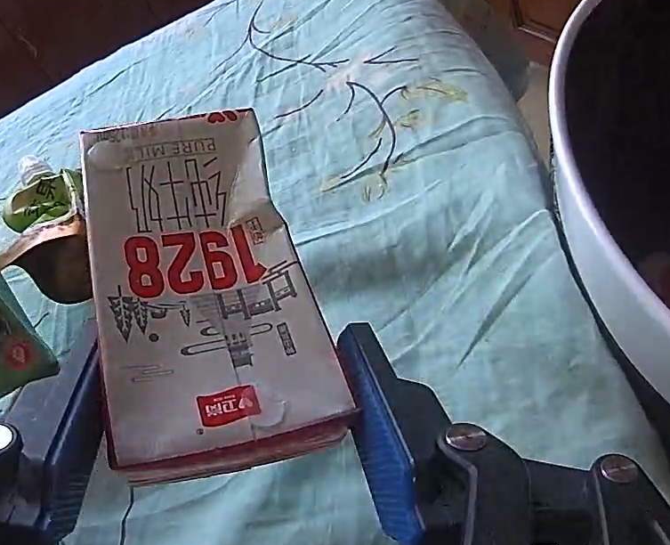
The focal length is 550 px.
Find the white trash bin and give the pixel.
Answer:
(603, 283)

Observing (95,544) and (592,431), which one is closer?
(592,431)

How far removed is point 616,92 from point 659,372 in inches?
4.53

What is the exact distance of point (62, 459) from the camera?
0.077 meters

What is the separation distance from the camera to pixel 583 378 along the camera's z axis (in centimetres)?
13.0

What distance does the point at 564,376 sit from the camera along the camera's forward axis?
133 mm

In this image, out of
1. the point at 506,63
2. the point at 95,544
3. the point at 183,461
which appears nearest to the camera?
the point at 183,461

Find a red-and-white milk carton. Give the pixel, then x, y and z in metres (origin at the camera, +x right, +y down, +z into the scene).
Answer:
[203,283], at (-0.028, 0.003, 0.114)

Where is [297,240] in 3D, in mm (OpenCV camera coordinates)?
(-13, -11, 195)

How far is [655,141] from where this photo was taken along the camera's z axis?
0.202 m

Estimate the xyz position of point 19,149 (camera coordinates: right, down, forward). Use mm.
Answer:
(-229, -86, 345)

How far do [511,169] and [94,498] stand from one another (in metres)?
0.175

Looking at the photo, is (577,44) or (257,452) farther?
(577,44)

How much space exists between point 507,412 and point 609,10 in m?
0.142

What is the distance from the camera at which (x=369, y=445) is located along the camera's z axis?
100 millimetres

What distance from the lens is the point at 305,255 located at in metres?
0.189

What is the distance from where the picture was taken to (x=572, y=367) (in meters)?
0.133

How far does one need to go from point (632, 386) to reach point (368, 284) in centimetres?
8.8

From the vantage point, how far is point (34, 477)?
71mm
